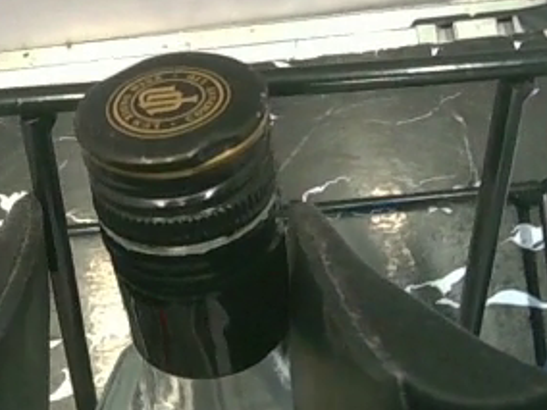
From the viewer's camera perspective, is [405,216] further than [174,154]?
Yes

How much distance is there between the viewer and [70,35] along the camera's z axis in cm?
34.3

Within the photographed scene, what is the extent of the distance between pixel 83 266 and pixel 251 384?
8.11 inches

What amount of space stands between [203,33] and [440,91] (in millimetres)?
114

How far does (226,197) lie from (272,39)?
10.20 inches

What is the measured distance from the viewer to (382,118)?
34.4 cm

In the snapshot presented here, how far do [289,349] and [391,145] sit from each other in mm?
221

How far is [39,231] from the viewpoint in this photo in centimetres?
12.3

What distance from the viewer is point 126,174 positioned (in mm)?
103

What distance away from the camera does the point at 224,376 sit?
13.2 centimetres

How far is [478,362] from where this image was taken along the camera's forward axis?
0.265 ft

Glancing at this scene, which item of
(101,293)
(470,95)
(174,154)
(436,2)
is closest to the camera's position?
(174,154)

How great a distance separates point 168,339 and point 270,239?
24 millimetres

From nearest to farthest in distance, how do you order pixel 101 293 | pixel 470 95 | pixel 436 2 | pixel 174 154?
pixel 174 154 → pixel 101 293 → pixel 470 95 → pixel 436 2

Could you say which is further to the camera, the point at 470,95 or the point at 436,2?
the point at 436,2

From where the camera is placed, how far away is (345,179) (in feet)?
1.111

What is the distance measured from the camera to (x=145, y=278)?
0.385 feet

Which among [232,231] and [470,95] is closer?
[232,231]

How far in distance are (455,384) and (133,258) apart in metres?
0.056

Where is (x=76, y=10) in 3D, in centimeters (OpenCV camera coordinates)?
(-8.5, -8.4, 31.3)

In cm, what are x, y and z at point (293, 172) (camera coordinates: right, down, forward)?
(0.8, -1.5, 33.7)

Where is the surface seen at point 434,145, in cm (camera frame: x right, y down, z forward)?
(7.1, -2.7, 34.4)

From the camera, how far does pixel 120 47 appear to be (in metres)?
0.349
